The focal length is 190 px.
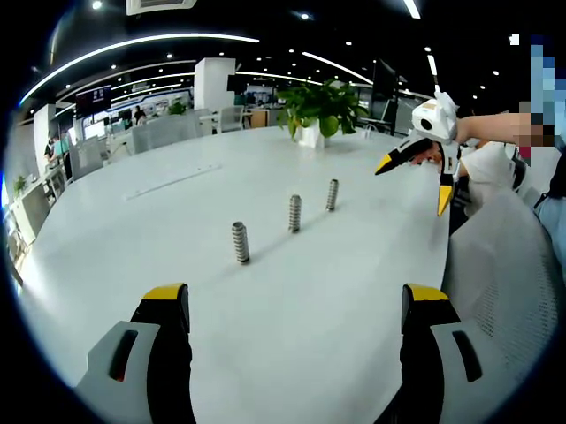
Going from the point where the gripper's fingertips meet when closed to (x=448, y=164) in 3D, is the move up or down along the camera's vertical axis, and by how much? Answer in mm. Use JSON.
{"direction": "up", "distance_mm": 128}

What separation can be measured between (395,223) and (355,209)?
0.271 feet

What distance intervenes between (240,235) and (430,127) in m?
0.329

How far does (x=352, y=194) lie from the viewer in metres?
0.398

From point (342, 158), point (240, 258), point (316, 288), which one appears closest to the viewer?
point (316, 288)

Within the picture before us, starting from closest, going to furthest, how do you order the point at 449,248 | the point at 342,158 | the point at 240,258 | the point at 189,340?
the point at 189,340 < the point at 240,258 < the point at 449,248 < the point at 342,158

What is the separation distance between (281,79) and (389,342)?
695.9 centimetres

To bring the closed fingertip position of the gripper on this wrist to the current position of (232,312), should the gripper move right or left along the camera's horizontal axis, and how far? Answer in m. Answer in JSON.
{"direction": "left", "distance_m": 0.064}

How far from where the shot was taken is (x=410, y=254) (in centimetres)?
23.7

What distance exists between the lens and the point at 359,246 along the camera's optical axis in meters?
0.258

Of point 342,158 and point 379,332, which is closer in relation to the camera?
point 379,332

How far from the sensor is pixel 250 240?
0.262m

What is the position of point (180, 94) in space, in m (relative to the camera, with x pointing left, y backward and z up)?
(3.518, -4.433, 3.609)

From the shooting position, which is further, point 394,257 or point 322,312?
point 394,257

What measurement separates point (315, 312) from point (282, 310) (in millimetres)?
34

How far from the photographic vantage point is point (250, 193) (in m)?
0.386

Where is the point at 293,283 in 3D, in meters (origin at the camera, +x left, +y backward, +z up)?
(-0.003, -0.202, -0.088)

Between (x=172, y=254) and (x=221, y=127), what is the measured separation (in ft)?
10.193

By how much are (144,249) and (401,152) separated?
0.484 meters

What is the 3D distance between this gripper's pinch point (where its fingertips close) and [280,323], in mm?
72

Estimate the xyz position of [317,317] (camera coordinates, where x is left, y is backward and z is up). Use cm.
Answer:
(-2.7, -16.5, -11.3)

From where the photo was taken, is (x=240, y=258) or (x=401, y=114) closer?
(x=240, y=258)

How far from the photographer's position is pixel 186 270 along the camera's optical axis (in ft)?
0.666

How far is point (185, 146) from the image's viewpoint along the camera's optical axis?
80.7 cm

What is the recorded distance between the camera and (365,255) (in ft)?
0.788

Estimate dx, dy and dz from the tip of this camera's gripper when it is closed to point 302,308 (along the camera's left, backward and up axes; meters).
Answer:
(-0.009, -0.058, -0.048)

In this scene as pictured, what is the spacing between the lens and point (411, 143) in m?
0.291
